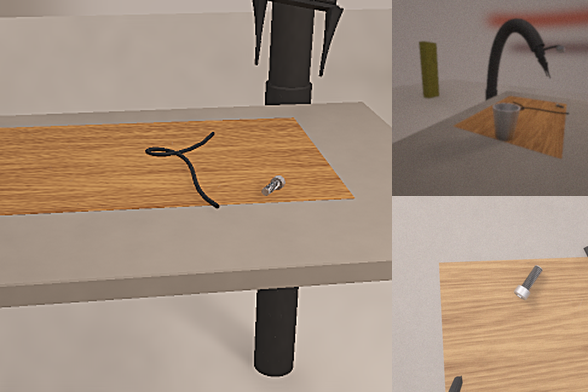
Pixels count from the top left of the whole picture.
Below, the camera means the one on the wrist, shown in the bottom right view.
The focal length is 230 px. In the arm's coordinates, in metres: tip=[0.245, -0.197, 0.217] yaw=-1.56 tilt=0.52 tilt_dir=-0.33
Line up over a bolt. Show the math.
Bolt: at (528, 283)
Going straight down, the gripper lands at: (506, 346)
Error right in the image ≈ 0.026 m
Error up in the image ≈ 0.077 m
Image right, in the arm's axes = (cos(yaw), sin(yaw)) = (cos(-1.56), sin(-1.56)) = (0.011, -1.000)
Image up, in the arm's axes = (-sin(yaw), cos(yaw)) = (1.000, 0.011)
Move = error right * image right + error up * image up = 0.026 * (0.011, -1.000) + 0.077 * (1.000, 0.011) = (0.077, -0.025) m
Goal = tip + move = (0.245, -0.197) + (0.077, -0.025) = (0.322, -0.222) m
Length of the move = sqrt(0.077^2 + (-0.025)^2) = 0.081 m
Lined up before moving (within 0.02 m)? 0.081 >= 0.02, so no
